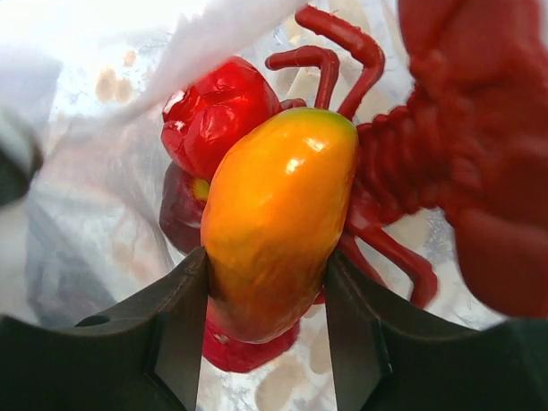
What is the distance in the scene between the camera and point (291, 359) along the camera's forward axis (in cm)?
30.3

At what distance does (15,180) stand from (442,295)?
0.25 metres

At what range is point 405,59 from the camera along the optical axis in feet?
0.81

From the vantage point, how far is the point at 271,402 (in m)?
0.32

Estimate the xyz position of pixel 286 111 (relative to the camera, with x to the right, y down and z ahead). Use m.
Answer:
(0.004, -0.031, 0.118)

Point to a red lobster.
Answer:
[460, 170]

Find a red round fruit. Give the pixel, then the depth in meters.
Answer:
(215, 117), 0.156 meters

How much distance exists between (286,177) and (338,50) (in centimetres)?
20.7

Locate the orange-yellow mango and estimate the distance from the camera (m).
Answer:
(277, 207), 0.111 m

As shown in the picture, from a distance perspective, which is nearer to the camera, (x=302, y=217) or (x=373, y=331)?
(x=373, y=331)

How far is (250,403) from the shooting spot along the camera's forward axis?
0.33 metres

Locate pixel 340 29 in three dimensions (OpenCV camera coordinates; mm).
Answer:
(25, -65, 130)

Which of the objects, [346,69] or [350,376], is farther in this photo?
[346,69]

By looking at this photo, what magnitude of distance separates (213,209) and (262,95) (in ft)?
0.23

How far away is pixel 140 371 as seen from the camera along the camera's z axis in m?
0.06

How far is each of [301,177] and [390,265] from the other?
174 millimetres

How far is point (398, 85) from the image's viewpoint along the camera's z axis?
0.826ft

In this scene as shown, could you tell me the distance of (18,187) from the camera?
6.1 cm

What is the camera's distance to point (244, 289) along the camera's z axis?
12.3 centimetres

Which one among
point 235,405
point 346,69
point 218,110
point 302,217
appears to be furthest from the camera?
point 235,405
